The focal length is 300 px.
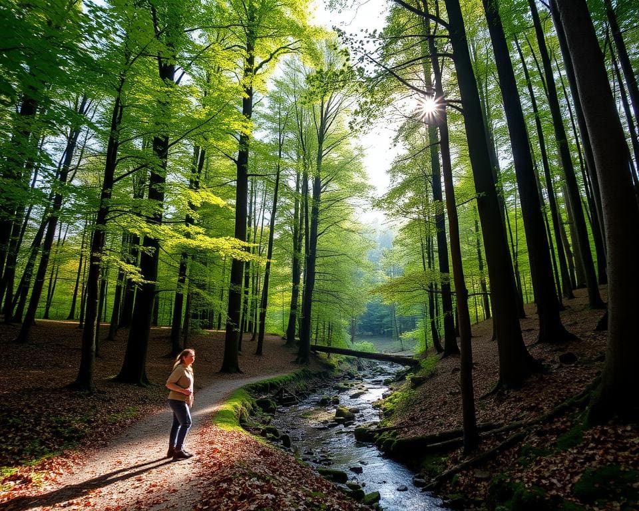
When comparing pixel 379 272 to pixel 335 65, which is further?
pixel 379 272

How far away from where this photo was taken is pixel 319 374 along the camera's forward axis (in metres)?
19.3

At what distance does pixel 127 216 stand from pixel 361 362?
26634 mm

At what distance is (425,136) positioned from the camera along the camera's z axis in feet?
46.1

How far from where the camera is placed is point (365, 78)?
6.43m

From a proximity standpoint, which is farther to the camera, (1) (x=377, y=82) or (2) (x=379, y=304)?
(2) (x=379, y=304)

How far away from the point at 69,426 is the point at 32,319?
9.29 metres

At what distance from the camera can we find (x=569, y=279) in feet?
50.3

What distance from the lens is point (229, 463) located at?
5.16m

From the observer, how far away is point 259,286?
2731cm

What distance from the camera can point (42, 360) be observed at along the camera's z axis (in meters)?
11.0

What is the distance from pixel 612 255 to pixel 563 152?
833 centimetres

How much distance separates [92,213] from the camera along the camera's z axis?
7.37m

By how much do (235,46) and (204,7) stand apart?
4.73 ft

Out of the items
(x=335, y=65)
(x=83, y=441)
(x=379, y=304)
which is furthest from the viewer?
(x=379, y=304)

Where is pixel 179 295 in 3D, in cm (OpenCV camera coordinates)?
(-707, 203, 1530)

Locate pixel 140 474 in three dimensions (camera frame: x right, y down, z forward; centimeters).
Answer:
(-291, 356, 493)

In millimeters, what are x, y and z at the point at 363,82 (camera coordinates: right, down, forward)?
(941, -3673, 6449)

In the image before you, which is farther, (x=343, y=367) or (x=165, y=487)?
(x=343, y=367)

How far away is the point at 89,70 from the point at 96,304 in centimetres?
563

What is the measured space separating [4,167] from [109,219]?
2264 mm

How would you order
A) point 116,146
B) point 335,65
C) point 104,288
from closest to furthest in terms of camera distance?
point 116,146 → point 104,288 → point 335,65

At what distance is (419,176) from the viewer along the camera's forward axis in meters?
13.0
